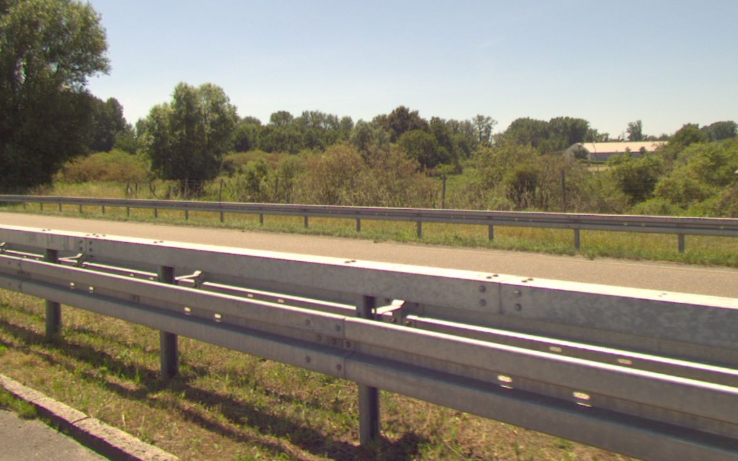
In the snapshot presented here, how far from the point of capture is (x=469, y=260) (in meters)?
12.3

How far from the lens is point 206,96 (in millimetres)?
62418

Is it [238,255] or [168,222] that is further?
[168,222]

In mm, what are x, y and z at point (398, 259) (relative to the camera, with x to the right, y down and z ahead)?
(573, 535, 12738)

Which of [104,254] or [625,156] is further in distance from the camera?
[625,156]

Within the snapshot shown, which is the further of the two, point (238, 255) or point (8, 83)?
point (8, 83)

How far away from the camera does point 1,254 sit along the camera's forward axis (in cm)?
766

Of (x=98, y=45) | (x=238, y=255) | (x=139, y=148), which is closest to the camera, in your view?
(x=238, y=255)

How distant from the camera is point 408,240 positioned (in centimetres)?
1567

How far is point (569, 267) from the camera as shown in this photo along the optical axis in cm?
1125

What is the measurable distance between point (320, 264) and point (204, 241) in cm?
631

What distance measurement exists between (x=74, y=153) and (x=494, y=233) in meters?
35.5

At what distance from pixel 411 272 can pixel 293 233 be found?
25.5 feet

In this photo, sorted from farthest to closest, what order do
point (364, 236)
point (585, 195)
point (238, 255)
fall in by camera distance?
1. point (585, 195)
2. point (364, 236)
3. point (238, 255)

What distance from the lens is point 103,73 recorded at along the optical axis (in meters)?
47.3

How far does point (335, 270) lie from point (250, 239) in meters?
7.16

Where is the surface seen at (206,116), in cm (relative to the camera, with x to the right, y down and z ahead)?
(-1541, -1049, 6150)

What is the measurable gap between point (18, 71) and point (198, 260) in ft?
115

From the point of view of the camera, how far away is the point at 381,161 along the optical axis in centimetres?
2961

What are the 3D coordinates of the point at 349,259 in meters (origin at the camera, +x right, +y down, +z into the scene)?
(-0.37, 0.53, 12.69)

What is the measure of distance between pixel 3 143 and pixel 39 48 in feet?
29.3

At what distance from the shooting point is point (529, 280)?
31.9ft

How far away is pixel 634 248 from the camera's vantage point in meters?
12.4
